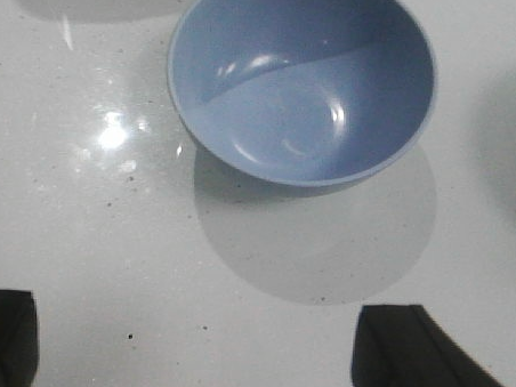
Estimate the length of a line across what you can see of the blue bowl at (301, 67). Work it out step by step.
Physical size ≈ 13.2 cm
Edges: (171, 42), (428, 107)
Apparent size = √((428 - 171)² + (107 - 42)²) = 265 px
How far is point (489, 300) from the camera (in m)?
0.292
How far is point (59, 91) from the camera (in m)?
0.342
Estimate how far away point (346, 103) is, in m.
0.329
